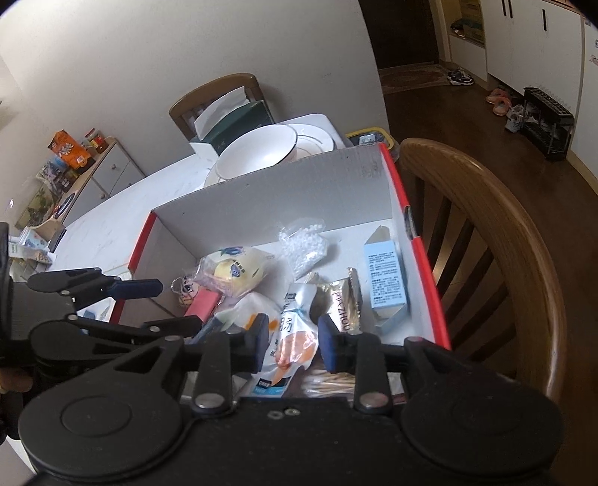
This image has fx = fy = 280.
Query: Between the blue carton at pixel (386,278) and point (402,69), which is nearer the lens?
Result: The blue carton at pixel (386,278) is the nearer one.
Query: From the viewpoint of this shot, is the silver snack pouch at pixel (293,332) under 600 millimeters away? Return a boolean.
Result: true
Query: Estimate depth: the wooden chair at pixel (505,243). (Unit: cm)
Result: Maybe 24.5 centimeters.
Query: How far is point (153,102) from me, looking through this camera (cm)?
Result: Somewhere near 102.6 centimeters.
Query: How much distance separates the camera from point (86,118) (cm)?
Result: Depth: 99.7 centimeters.
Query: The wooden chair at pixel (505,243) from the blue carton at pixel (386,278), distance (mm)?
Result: Just about 159 millimeters.
